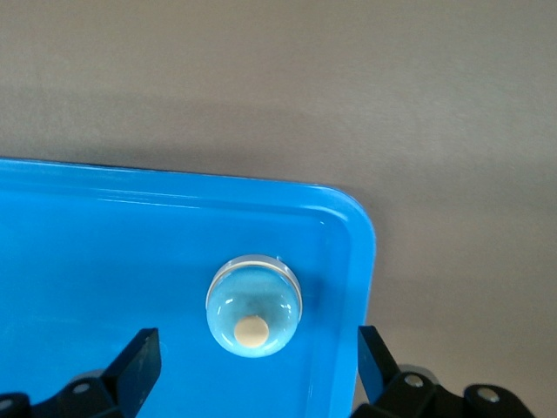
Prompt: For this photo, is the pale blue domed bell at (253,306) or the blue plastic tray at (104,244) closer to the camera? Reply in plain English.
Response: Comparing how far the pale blue domed bell at (253,306) and the blue plastic tray at (104,244) are from the camera, the nearer is the pale blue domed bell.

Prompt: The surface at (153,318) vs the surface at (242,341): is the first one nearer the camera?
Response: no

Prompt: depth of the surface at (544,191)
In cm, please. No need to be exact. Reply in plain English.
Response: Seen from the camera, the surface at (544,191) lies at a depth of 22 cm.

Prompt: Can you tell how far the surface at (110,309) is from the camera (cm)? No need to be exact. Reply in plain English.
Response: The surface at (110,309) lies at roughly 24 cm from the camera.

